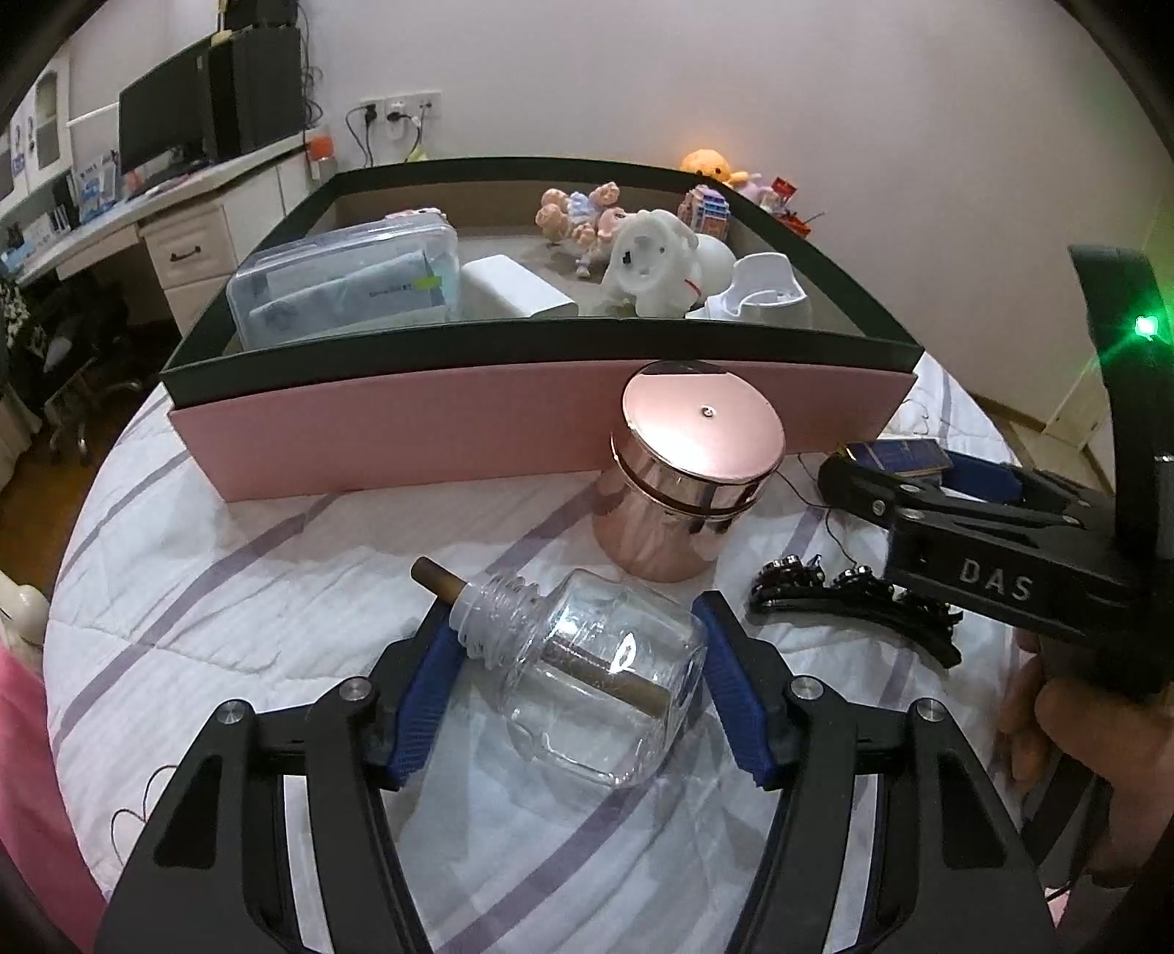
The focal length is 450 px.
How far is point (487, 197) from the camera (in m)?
0.264
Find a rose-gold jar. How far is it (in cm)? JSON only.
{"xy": [698, 448], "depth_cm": 10.3}
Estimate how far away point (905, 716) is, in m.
0.062
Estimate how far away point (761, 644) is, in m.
0.089
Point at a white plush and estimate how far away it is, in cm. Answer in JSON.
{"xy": [662, 266], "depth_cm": 18.5}
